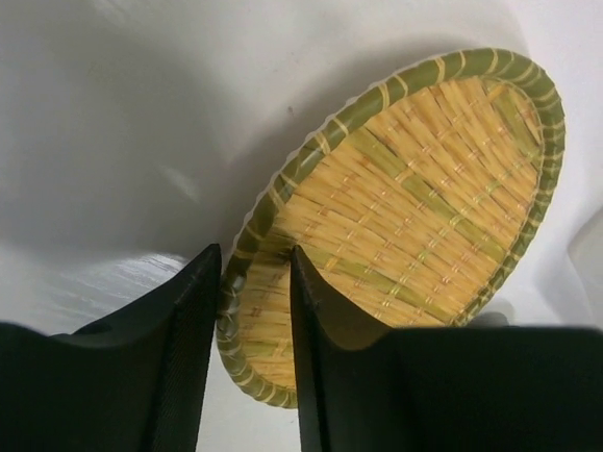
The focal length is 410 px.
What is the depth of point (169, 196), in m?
0.132
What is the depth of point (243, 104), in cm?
12.7
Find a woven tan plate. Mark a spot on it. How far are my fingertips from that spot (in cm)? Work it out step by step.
Where the fingertips would meet: pixel (253, 251), depth ≈ 14.9 cm
Woven tan plate: pixel (417, 197), depth ≈ 17.1 cm
Forward = object depth - fingertip depth = 17.1 - 14.9 = 2.2 cm
Right of the fingertips ≈ 6.8 cm
Down from the fingertips ≈ -2.0 cm
Distance = √(forward² + right² + down²) = √(2.2² + 6.8² + (-2.0)²) = 7.4 cm
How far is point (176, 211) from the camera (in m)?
0.136
